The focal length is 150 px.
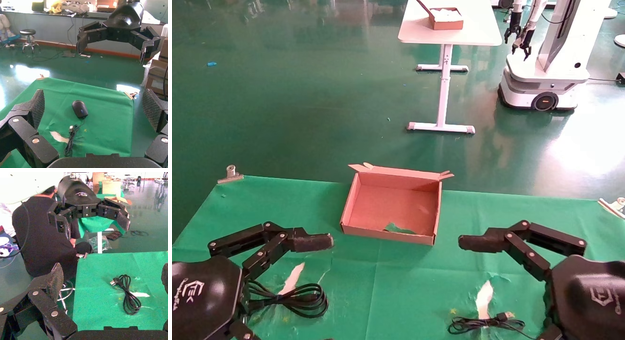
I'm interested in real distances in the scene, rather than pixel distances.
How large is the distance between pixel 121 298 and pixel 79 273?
26.6 centimetres

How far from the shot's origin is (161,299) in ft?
2.006

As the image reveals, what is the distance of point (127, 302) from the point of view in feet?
2.030

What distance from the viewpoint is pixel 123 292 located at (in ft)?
2.202

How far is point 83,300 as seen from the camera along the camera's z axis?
2.146 feet

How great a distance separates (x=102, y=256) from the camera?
0.935 m

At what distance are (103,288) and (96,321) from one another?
0.175 metres

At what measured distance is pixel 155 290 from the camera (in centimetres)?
65.8

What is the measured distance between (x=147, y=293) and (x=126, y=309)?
0.135 metres

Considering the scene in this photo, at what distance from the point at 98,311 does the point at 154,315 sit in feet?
0.714

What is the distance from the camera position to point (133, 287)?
68.9cm

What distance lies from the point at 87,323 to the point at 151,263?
1.657ft

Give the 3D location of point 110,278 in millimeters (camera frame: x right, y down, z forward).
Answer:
(136, 114, 759)

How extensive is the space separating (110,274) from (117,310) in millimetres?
230

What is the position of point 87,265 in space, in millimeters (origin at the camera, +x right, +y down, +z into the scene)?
(21, 55, 869)

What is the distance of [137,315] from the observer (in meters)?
0.562

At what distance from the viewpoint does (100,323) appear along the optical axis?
552 mm

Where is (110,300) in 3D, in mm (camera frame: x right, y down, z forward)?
(112, 191, 638)
